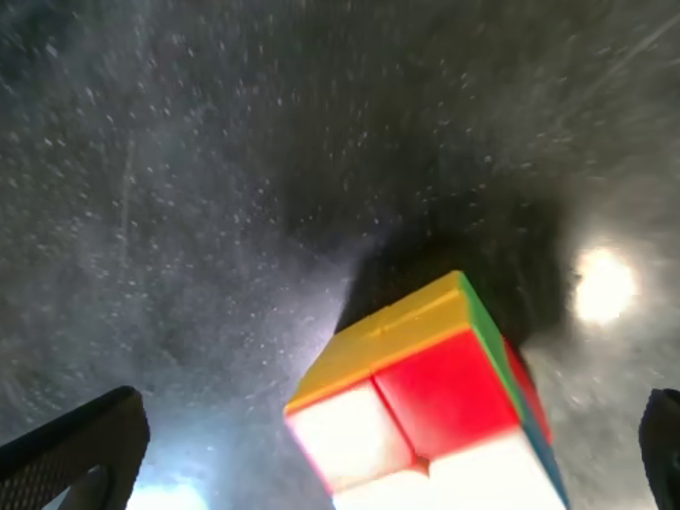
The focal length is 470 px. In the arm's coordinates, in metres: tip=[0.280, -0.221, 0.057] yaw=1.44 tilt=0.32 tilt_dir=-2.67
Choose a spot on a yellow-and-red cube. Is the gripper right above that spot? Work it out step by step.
Yellow-and-red cube: at (415, 415)
Where the gripper would land: (376, 381)
Gap right in the picture ≈ 0.010 m
Gap up in the picture ≈ -0.007 m
Picture right, in the arm's axes = (cos(yaw), sin(yaw)) = (cos(1.44), sin(1.44)) = (0.130, 0.991)
Picture up, in the arm's axes = (-sin(yaw), cos(yaw)) = (-0.991, 0.130)
Move = gap right × picture right + gap up × picture up = 0.010 × (0.130, 0.991) + (-0.007) × (-0.991, 0.130) = (0.008, 0.009) m
New position = tip + move = (0.280, -0.221) + (0.008, 0.009) = (0.288, -0.212) m
Length of the move = √(0.008² + 0.009²) = 0.012 m
Lined up (within 0.02 m)? 0.012 < 0.02, so yes
